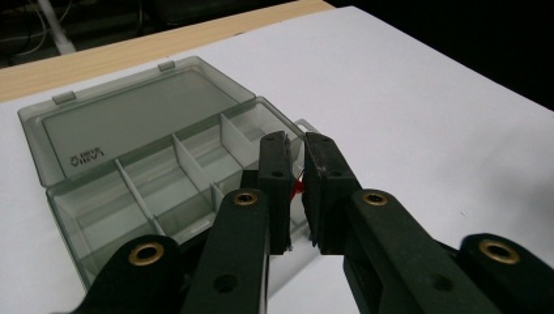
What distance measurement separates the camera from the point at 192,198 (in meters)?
0.204

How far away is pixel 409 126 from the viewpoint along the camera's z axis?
0.349 metres

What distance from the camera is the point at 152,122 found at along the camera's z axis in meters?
0.287

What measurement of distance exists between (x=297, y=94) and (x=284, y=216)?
0.294 meters

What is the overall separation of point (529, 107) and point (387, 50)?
0.221 metres

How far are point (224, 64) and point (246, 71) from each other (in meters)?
0.031

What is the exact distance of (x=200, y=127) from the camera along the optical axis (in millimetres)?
261

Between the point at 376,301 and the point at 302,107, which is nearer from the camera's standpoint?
the point at 376,301

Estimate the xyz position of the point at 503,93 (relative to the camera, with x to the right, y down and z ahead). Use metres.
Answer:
(0.345, -0.095, 0.425)

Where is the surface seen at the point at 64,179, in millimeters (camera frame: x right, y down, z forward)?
(-154, 17, 204)

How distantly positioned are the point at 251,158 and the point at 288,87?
0.493 ft

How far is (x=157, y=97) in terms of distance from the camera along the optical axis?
1.031ft

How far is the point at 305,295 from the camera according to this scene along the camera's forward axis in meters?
0.209

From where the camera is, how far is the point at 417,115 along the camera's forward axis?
364mm

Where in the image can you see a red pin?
(298, 187)

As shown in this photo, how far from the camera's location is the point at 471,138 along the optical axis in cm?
35.0

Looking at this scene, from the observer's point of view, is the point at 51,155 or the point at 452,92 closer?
the point at 51,155

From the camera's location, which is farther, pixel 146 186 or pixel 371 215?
pixel 146 186
